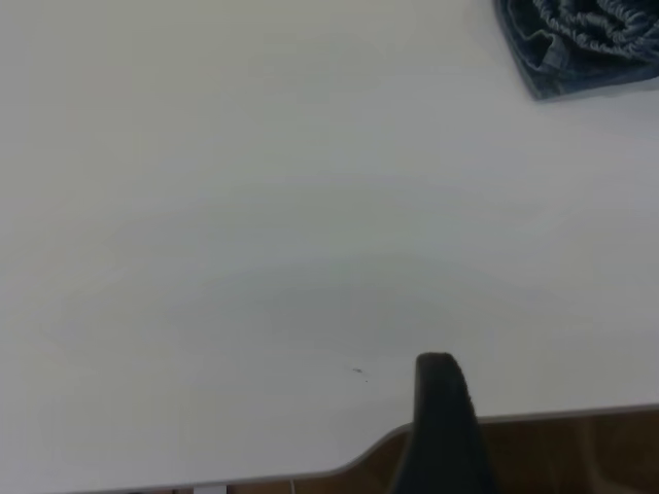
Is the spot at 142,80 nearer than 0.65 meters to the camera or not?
yes

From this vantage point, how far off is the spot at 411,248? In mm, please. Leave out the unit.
406

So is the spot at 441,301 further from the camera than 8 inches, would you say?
yes

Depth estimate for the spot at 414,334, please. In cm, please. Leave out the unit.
37.8

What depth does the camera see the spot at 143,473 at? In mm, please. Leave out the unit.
366

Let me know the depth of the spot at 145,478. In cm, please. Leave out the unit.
36.5

